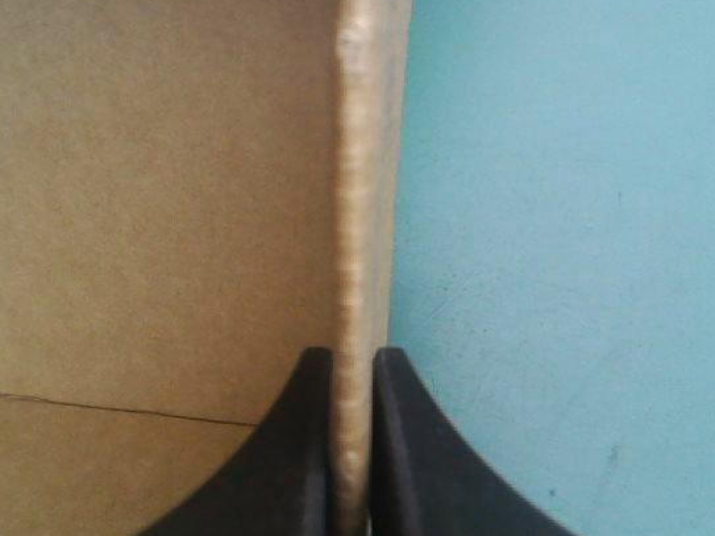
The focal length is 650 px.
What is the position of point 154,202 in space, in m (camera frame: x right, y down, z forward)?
(-0.059, -0.019, 0.187)

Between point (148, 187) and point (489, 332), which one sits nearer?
point (148, 187)

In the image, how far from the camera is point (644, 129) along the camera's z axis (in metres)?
0.400

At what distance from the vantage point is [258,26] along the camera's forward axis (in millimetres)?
167

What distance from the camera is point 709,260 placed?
1.228ft

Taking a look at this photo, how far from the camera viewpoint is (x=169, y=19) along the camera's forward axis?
0.170 metres

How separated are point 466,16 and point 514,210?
143 millimetres

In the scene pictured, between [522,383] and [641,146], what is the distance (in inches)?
6.43

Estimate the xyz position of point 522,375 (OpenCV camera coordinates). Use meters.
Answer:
(0.090, 0.059, 0.363)

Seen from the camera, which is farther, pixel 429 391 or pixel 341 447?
pixel 429 391

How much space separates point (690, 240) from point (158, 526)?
0.378 m

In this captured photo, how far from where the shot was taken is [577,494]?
34.5 cm

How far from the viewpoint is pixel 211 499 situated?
2.90 inches

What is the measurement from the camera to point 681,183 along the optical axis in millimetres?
388

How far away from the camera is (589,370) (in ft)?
1.186

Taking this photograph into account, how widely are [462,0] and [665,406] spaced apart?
0.928ft

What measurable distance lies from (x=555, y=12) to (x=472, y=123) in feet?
0.329

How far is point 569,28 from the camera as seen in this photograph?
0.424 meters

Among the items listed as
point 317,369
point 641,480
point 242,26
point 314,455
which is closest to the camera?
point 314,455

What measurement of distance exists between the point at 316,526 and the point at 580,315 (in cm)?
32.7

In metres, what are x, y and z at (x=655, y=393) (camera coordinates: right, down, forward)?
(0.158, 0.066, 0.356)

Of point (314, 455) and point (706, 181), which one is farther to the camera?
point (706, 181)

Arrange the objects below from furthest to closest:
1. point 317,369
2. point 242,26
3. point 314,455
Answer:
point 242,26, point 317,369, point 314,455
